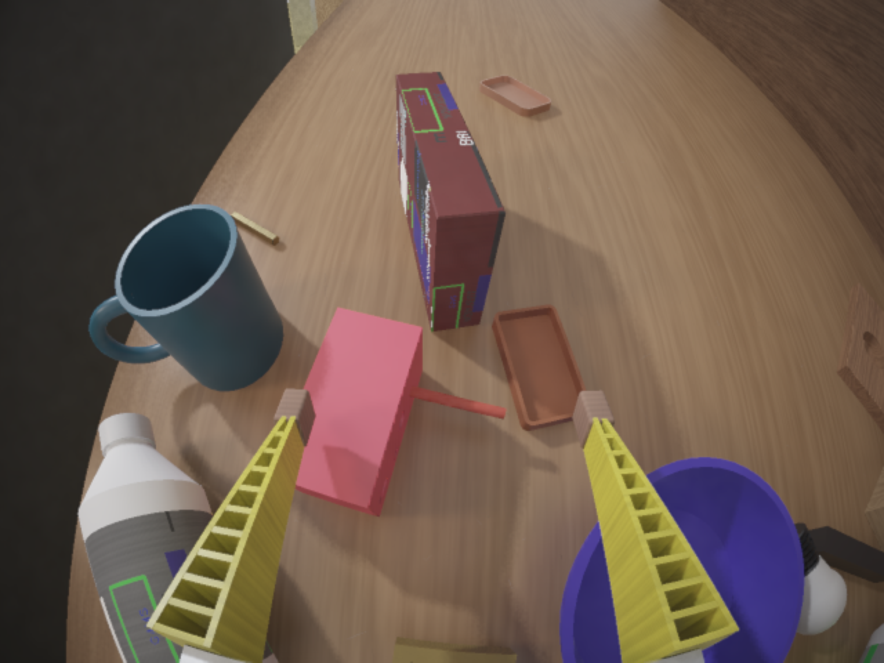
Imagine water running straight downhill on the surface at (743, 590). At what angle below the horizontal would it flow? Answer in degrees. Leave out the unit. 69
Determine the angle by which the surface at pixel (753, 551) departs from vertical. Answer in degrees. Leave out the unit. 20
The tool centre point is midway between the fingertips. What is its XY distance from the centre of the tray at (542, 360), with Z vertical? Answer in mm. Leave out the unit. 73
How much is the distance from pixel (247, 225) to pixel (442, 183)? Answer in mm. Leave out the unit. 170
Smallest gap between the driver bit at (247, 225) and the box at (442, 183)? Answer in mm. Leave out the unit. 90
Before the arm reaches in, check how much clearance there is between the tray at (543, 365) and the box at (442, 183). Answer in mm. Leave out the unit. 7
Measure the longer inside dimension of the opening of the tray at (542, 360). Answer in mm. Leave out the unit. 65
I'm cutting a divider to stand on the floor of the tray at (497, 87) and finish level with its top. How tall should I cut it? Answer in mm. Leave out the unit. 8
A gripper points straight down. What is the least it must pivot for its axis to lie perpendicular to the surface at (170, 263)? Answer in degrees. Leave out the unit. 90
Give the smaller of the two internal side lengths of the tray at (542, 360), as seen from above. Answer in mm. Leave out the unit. 34
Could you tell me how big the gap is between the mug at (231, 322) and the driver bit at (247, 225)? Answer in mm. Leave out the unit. 41
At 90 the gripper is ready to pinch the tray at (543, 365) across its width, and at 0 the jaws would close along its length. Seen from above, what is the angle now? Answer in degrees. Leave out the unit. 78
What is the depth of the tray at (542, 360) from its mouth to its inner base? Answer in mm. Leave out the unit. 8
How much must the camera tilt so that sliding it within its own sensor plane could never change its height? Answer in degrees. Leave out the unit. 30
